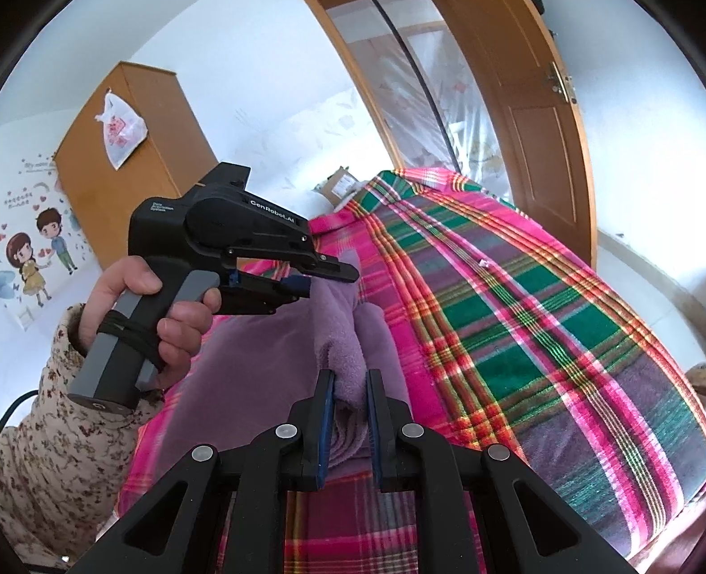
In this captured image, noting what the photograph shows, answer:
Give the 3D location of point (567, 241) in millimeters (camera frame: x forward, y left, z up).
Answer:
(1154, -1155, 266)

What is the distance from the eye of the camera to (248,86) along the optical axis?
126.3cm

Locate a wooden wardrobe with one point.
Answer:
(130,163)

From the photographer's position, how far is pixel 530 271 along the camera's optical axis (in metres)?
0.227

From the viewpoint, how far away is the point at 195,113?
1310mm

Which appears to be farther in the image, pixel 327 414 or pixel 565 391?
pixel 565 391

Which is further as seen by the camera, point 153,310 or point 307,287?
point 307,287

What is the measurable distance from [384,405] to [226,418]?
0.521 feet

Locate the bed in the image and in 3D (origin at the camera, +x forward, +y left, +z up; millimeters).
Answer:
(534,311), at (186, -144, -17)

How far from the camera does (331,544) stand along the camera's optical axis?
10.3 centimetres

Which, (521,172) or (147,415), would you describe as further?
(521,172)

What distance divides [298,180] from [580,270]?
5.289ft

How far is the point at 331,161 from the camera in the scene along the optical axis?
1.516 meters

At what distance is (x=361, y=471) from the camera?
138 millimetres

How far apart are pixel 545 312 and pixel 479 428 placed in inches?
4.32

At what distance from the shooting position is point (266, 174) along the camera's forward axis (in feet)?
5.104

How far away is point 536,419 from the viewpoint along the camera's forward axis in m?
0.118

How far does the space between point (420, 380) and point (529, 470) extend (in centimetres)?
13.7

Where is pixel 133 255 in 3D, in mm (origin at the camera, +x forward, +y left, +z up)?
(128, 131, 21)
